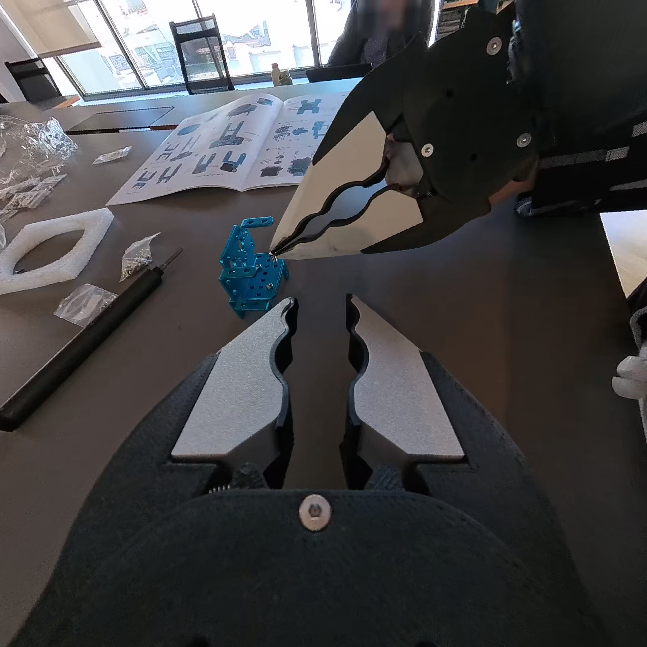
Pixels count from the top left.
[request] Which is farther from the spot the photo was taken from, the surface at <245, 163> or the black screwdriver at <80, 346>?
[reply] the surface at <245, 163>
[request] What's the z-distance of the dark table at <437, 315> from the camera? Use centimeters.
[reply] ~19.3 centimeters
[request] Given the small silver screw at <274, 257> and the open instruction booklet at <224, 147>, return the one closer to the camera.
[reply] the small silver screw
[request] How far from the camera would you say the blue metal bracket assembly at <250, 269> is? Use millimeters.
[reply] ~166 millimeters
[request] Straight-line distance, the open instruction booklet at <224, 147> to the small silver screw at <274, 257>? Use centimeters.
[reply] ~29.3 centimeters
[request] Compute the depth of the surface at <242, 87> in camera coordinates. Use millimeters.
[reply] ~3201 millimeters
